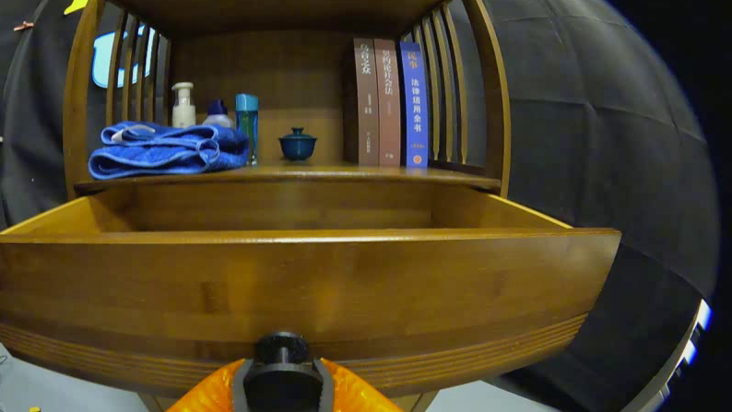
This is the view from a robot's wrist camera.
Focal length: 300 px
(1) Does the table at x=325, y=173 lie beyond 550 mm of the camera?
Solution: no
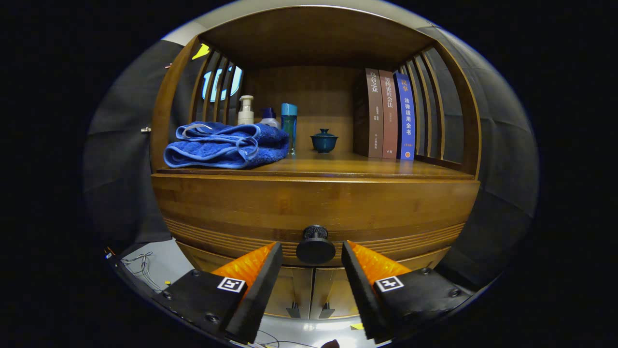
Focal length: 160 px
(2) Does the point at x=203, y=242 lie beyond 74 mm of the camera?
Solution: yes
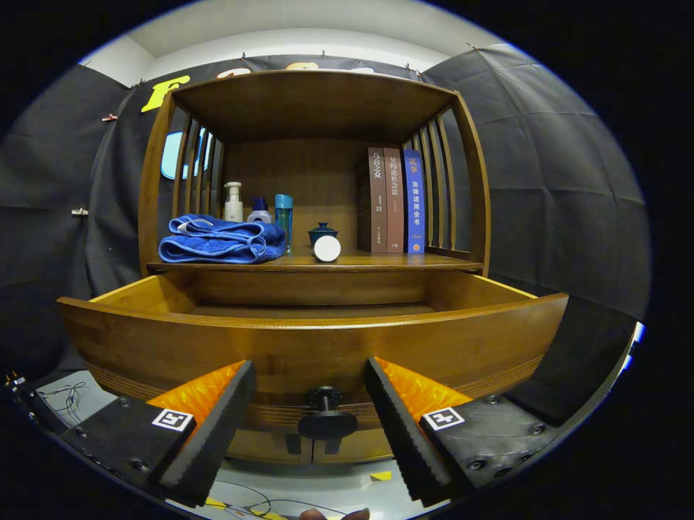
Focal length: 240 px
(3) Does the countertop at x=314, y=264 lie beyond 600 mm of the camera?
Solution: no
